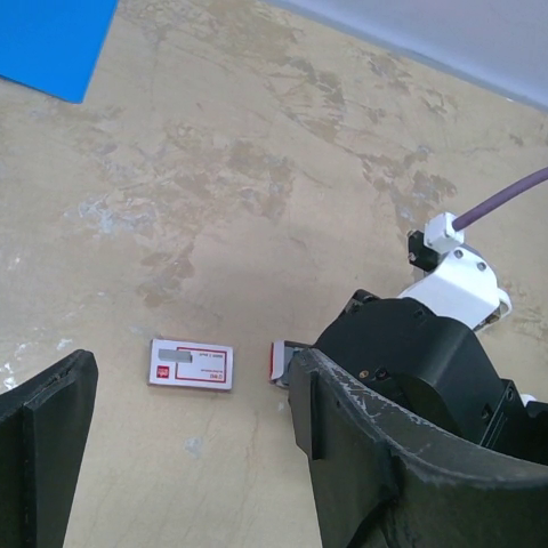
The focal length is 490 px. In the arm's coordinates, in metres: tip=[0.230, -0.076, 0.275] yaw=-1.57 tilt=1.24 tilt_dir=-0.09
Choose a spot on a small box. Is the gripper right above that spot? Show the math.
Small box: pixel (188, 364)
Going straight down, the gripper lands at: (121, 435)
Gap right in the image ≈ 0.048 m
Gap up in the image ≈ 0.056 m
Image right, in the arm's axes = (cos(yaw), sin(yaw)) = (cos(-1.57), sin(-1.57)) = (0.001, -1.000)
Image up, in the arm's axes = (-sin(yaw), cos(yaw)) = (1.000, 0.001)
Move = gap right × image right + gap up × image up = 0.048 × (0.001, -1.000) + 0.056 × (1.000, 0.001) = (0.056, -0.048) m
Goal = tip + move = (0.230, -0.076) + (0.056, -0.048) = (0.286, -0.124) m
Length of the move = √(0.056² + (-0.048)²) = 0.074 m
Lined up (within 0.02 m)? 0.074 ≥ 0.02, so no
